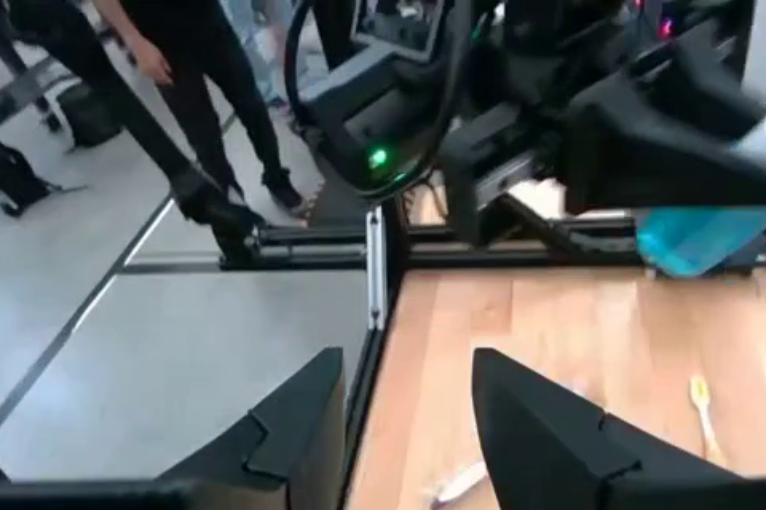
### is the bottle at 690,236 left of the jaws
no

### How far must the jaws travel forward to reach the level of the bottle at 690,236? Round it. Spell it out.
twelve centimetres

